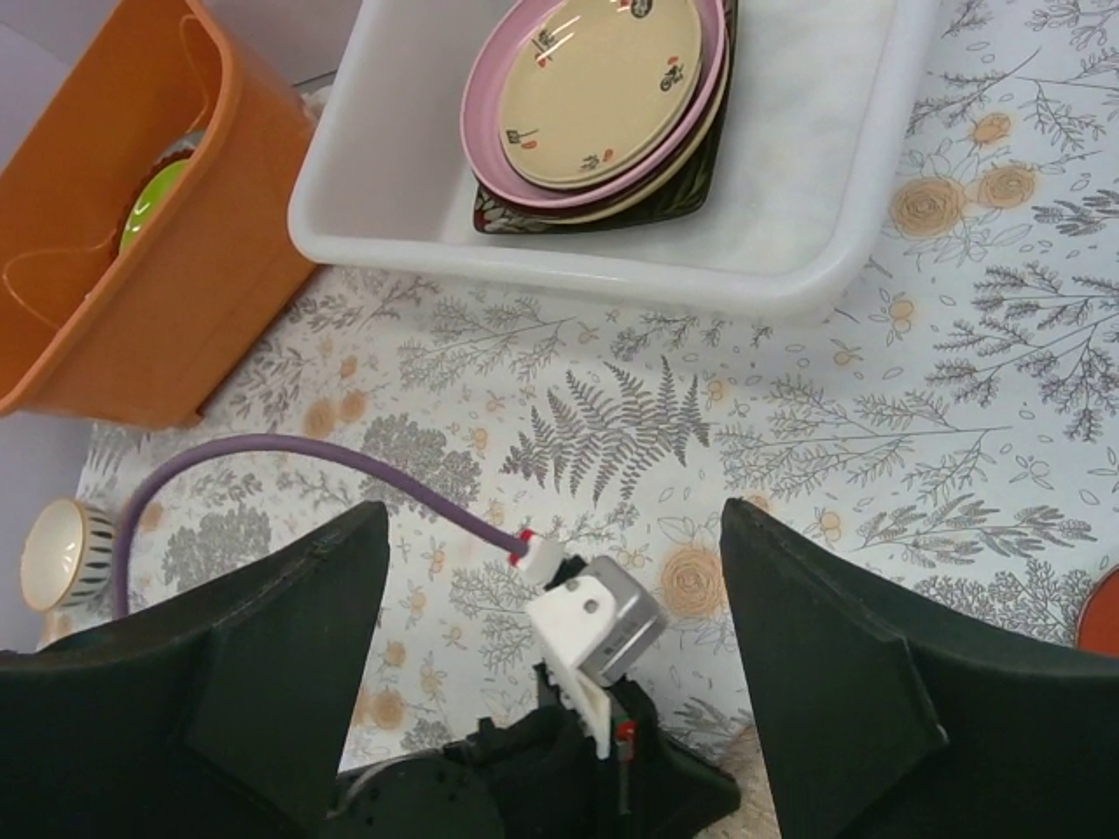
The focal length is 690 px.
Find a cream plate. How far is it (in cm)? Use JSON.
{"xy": [604, 79], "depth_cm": 46.4}
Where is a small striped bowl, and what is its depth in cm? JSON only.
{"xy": [67, 549], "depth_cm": 66.9}
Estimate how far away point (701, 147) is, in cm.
45.5
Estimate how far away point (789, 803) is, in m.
0.107
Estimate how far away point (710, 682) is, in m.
0.402
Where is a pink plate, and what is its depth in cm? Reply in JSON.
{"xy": [483, 149], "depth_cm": 49.7}
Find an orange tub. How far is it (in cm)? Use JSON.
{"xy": [126, 339], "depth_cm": 56.3}
